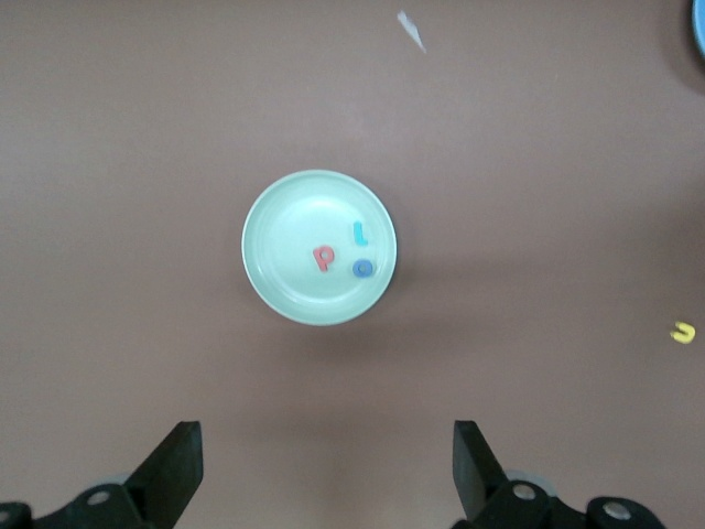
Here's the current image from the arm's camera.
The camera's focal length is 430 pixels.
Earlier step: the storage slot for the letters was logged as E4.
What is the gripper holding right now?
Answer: Nothing, it is empty.
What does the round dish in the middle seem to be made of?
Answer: It looks like it is made of plastic.
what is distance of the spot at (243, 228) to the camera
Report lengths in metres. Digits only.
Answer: 0.537
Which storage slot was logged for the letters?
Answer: The storage slot logged for the letters was E4.
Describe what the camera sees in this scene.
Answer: A pale green round plate sits on a plain brownish surface with three small letter-shaped pieces on it, one red and two blue. A yellow curved piece lies off to the right, a small whitish scrap is near the top, and part of a blue object shows in the top right corner. Two black gripper fingers reach in from the bottom edge.
